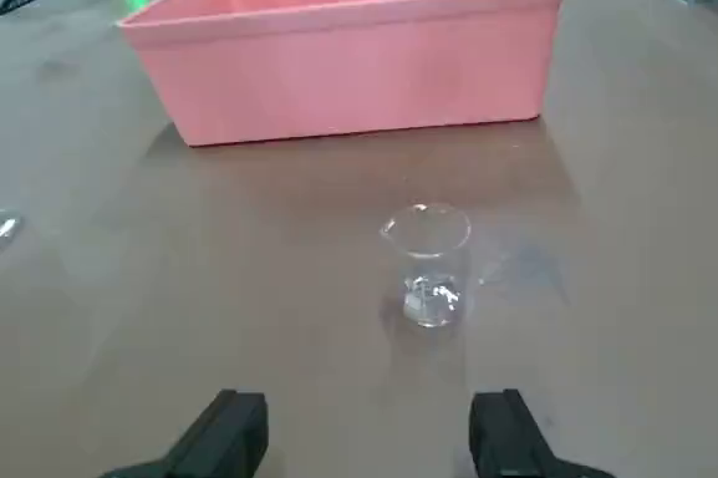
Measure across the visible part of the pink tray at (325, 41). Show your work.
Actual size ≈ 30.1 cm
Edges: (140, 56), (556, 23)
Apparent size = √((556 - 140)² + (56 - 23)²) = 417 px
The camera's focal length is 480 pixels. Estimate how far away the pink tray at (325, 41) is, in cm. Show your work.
Distance = focal length × actual size / apparent size = 480 × 30.1 / 417 = 34.6 cm
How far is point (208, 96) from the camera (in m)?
0.374
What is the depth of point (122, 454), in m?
0.199
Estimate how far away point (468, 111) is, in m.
0.380
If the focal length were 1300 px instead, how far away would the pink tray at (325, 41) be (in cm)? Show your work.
Distance = focal length × actual size / apparent size = 1300 × 30.1 / 417 = 93.8 cm
